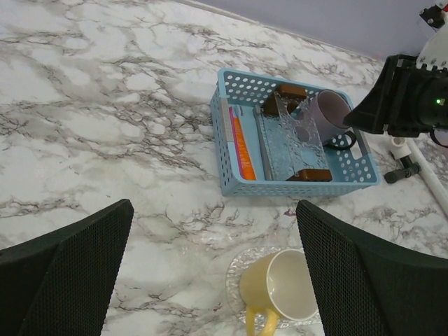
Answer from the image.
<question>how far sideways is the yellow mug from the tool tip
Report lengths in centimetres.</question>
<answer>8.1 cm to the right</answer>
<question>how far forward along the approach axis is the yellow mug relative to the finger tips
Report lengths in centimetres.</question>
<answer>~4.8 cm</answer>
